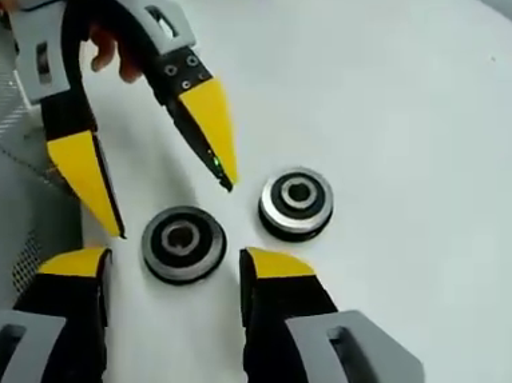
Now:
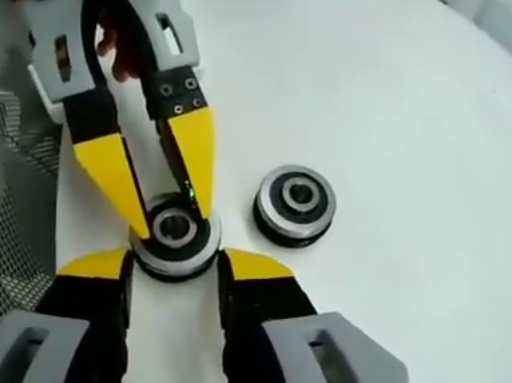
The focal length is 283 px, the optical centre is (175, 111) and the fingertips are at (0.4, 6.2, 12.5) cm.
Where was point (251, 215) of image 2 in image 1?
[257, 216]
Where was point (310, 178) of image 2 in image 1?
[307, 176]
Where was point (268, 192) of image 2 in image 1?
[269, 194]
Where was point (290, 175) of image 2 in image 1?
[288, 176]
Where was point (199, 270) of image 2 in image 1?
[210, 272]
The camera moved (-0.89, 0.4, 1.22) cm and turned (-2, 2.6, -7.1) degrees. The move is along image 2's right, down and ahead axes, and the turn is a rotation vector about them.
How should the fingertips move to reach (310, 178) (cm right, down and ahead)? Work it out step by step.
Same point in image 1: (307, 176)
Lens distortion: too large to triangulate
Estimated depth ≈ 13.5 cm
Right of the camera ≈ 7.1 cm
Down from the camera ≈ 3.6 cm
From the fingertips = (right, down, depth) - fingertips = (7.1, 3.6, 13.5) - (0.4, 6.2, 12.5) = (6.7, -2.6, 1.0) cm
Between the fingers? no
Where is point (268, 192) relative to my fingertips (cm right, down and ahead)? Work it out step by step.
Same point in image 1: (269, 194)
Lens distortion: small
Without the rotation = (269, 194) rotated by (2, -2.6, 7.1) degrees = (244, 192)
Shift in x = 244 - 268 = -24 px
Pixels from centre = 244 - 175 = 69 px
Depth = (focal length · move right - pixels from centre · move ahead) / shift = (283 · (-0.89) - 69 · 1.22) / (-24) = (-251.87 - 84.18) / (-24) = -336.05 / (-24) = 14.0 cm
Right of the camera ≈ 4.9 cm
Down from the camera ≈ 4.3 cm
From the fingertips = (right, down, depth) - fingertips = (4.9, 4.3, 14.0) - (0.4, 6.2, 12.5) = (4.5, -1.9, 1.5) cm
Between the fingers? no
